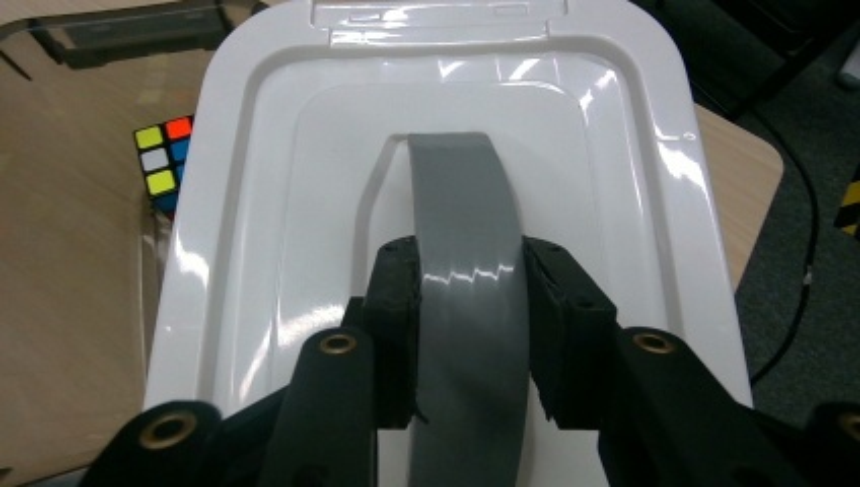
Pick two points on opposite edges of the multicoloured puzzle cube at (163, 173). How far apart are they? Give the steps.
Real span ≈ 6.0 cm
Edge pixels: (163, 124), (163, 212)
Span in the image = 212 - 124 = 88 px
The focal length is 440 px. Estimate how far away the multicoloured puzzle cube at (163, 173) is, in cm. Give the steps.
Distance from the camera = focal length * real span / span in the image = 440 * 6.0 / 88 = 30.0 cm
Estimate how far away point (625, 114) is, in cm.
15.1
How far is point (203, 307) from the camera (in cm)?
11.9
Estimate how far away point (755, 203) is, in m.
0.38
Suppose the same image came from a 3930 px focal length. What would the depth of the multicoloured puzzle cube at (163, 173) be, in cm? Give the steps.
Distance from the camera = focal length * real span / span in the image = 3930 * 6.0 / 88 = 268.0 cm
